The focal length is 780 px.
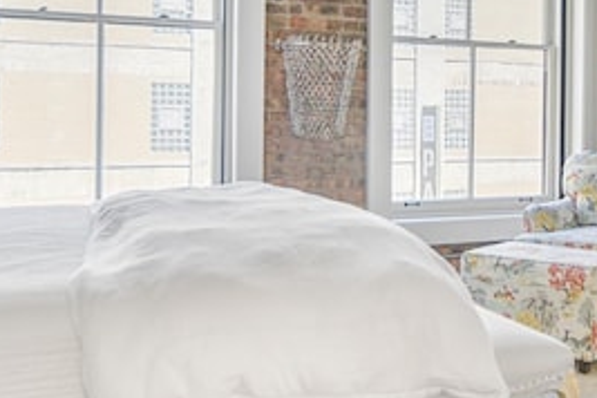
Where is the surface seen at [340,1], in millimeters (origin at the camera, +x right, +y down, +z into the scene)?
(239, -1100, 4299)

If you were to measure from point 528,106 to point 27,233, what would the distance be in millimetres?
3405

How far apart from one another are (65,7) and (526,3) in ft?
8.89

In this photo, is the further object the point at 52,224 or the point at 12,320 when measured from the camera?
the point at 52,224

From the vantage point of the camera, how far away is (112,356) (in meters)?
1.47

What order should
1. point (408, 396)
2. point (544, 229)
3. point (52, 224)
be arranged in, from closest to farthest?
point (408, 396)
point (52, 224)
point (544, 229)

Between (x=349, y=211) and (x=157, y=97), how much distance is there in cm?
232

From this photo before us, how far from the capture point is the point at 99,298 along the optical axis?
156 cm

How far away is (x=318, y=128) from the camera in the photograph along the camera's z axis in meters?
4.29

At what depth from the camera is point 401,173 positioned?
15.3 ft

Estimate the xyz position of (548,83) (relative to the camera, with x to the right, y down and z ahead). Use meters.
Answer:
(1.63, -0.75, 4.87)

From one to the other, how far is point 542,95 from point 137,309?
3.96 metres

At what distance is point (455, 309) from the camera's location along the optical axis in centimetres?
159

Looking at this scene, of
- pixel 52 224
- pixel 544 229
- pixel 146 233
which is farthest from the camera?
pixel 544 229

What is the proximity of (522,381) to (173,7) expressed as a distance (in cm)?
300

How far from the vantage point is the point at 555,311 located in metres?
3.21

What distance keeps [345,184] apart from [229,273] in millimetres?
2883

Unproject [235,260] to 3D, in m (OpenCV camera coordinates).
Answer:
(-0.12, 0.12, 1.63)

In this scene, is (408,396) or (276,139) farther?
(276,139)

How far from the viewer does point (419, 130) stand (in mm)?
4669

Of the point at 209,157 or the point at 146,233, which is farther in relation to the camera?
the point at 209,157

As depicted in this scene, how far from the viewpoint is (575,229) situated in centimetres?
421

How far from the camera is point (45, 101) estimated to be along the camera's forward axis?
4.11 metres
